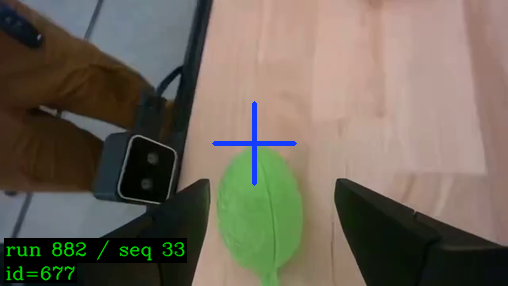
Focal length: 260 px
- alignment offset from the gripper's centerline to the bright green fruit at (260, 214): 1cm to the left; 2cm down.
